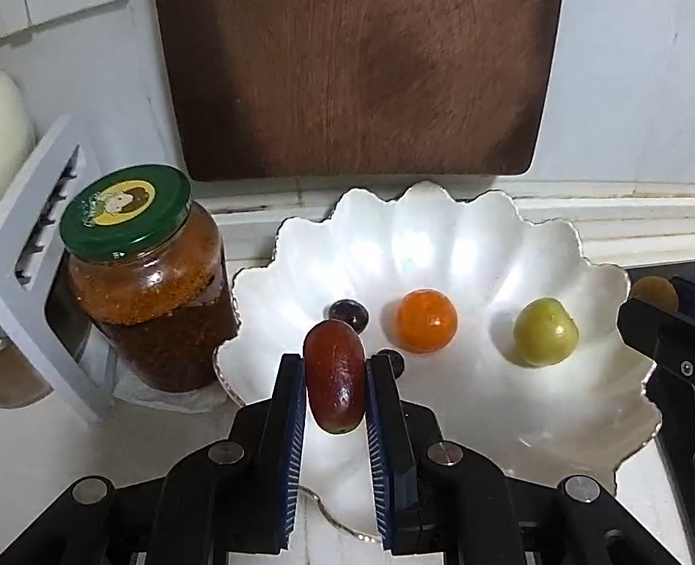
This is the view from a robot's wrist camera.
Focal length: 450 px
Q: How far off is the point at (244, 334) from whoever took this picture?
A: 275 mm.
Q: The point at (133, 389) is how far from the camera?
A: 307 mm.
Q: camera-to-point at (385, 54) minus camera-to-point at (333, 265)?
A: -83 mm.
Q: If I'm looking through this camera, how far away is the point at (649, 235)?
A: 417 mm.
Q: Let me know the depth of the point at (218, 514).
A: 63 mm.
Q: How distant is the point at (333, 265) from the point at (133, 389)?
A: 183 mm.
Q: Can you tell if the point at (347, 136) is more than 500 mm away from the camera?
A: No.
